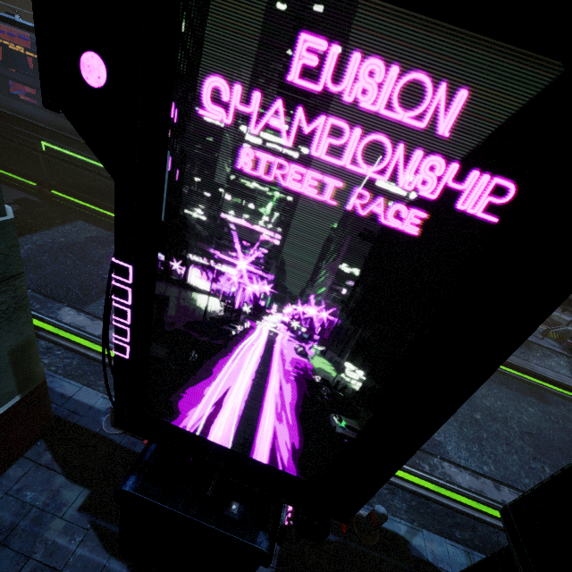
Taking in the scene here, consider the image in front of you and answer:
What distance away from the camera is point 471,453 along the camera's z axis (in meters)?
8.20

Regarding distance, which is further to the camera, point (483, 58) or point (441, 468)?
point (441, 468)

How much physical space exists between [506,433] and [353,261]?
38.1 ft

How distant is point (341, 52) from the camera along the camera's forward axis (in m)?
1.01

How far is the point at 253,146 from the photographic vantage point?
1208 mm

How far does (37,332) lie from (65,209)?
8156 millimetres

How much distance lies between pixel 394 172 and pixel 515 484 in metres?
10.6

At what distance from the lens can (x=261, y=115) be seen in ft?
3.77

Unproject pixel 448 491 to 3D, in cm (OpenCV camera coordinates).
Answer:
(383, 484, 675)

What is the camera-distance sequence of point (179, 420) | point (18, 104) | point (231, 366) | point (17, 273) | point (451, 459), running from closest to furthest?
point (231, 366)
point (179, 420)
point (17, 273)
point (451, 459)
point (18, 104)

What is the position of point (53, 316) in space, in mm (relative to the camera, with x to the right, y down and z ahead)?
(-5603, 742, 6883)

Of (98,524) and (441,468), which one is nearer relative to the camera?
(98,524)

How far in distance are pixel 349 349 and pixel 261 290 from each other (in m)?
0.57

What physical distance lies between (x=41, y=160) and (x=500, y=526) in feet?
62.0

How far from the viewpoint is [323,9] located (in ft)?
3.17

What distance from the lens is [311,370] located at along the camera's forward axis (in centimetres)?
169

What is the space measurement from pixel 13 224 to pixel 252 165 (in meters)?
3.06

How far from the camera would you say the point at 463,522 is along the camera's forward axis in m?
6.39

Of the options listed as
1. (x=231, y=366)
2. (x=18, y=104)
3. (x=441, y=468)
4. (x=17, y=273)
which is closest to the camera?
(x=231, y=366)

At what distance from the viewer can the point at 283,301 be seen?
59.9 inches

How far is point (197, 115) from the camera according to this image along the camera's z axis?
1202 millimetres

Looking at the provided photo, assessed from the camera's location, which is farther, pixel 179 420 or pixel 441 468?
pixel 441 468

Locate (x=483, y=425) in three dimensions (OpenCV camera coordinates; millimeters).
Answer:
(6441, 4551, 9305)
